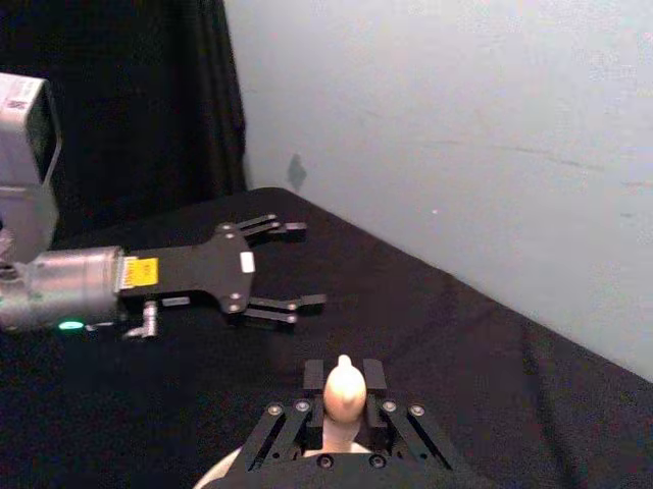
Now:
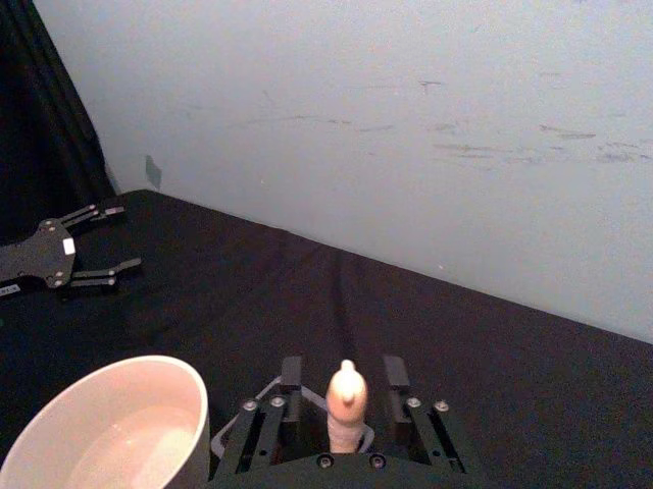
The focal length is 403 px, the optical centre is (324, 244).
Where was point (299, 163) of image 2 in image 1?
[498, 202]
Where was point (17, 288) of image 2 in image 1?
[187, 301]
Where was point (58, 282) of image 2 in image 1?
[234, 307]
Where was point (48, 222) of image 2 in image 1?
[226, 227]
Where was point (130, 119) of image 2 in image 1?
[287, 115]
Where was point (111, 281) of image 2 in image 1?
[291, 319]
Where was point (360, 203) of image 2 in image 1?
[578, 269]
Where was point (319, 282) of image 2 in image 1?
[506, 357]
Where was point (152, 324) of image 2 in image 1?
[299, 359]
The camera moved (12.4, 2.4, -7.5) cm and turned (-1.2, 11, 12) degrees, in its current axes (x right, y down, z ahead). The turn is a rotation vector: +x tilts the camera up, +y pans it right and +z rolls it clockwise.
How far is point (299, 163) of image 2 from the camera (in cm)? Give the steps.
Match in image 1: (498, 202)
Lens distortion: small
Without the rotation = (498, 202) rotated by (1.2, -11, -12) degrees = (401, 171)
Shift in x = 401 − 299 = 102 px
Pixels from centre = 401 − 324 = 77 px
Depth = (focal length × move right − pixels from centre × move ahead) / shift = (403 × 12.4 − 77 × (-7.5)) / 102 = (4997.2 − (-577.5)) / 102 = 5574.7 / 102 = 54.7 cm
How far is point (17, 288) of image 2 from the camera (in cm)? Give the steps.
Match in image 1: (187, 301)
Lens distortion: small
Without the rotation = (187, 301) rotated by (1.2, -11, -12) degrees = (111, 335)
Shift in x = 111 − 17 = 94 px
Pixels from centre = 111 − 324 = -213 px
Depth = (focal length × move right − pixels from centre × move ahead) / shift = (403 × 12.4 − (-213) × (-7.5)) / 94 = (4997.2 − 1597.5) / 94 = 3399.7 / 94 = 36.2 cm
